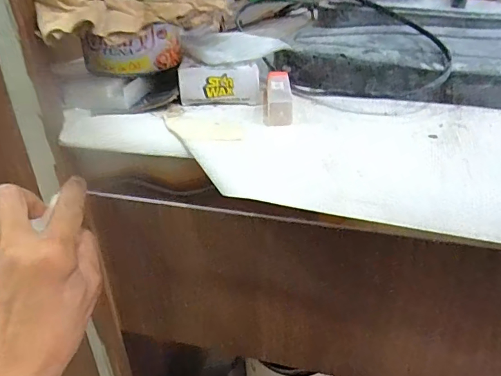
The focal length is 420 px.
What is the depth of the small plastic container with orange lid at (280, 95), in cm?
31.8
